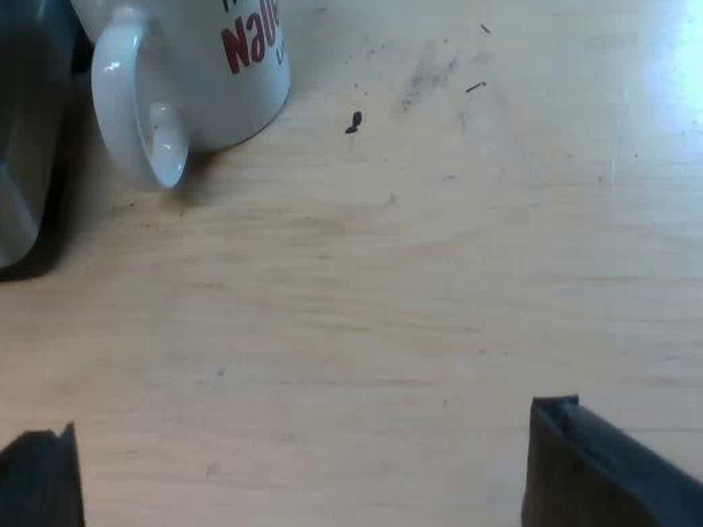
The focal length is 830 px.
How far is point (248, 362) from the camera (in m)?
0.31
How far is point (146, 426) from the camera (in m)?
0.31
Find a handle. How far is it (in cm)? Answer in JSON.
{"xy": [153, 164], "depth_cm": 32.8}
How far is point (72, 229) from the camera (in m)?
0.36
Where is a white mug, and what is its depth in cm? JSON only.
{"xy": [183, 25], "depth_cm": 30.9}
